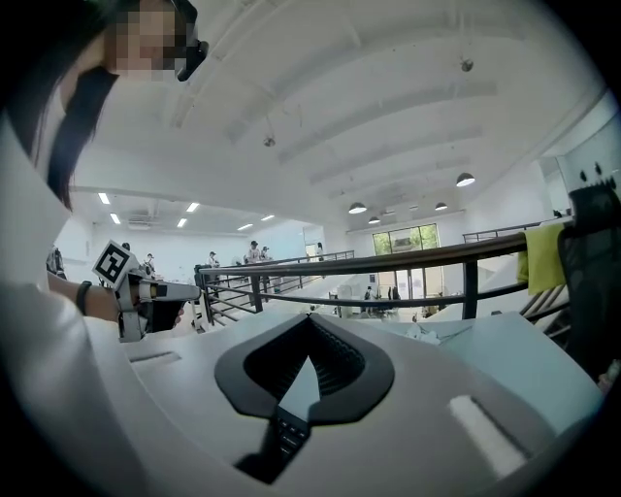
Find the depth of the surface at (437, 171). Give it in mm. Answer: Depth: 3366 mm.
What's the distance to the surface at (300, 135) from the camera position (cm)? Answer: Roughly 260.8 cm from the viewpoint.
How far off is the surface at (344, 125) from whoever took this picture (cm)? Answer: Roughly 247.4 cm from the viewpoint.
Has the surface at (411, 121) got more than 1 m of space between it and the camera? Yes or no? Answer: Yes
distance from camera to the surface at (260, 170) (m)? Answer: 3.101 m from the camera.
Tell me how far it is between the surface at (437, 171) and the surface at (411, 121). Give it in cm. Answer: approx 208.6 cm
